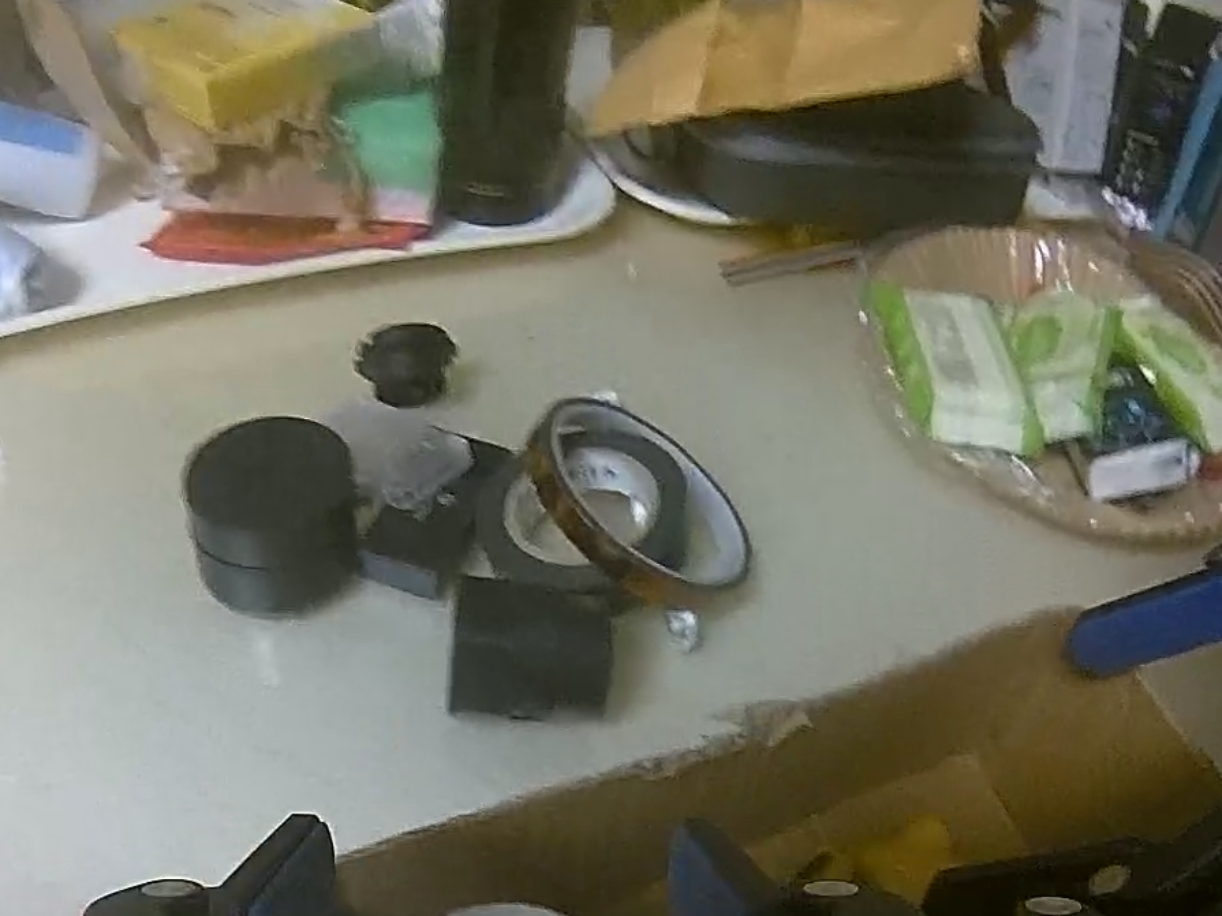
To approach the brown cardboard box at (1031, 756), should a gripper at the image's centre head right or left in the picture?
right
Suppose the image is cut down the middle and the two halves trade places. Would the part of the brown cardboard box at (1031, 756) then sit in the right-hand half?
no
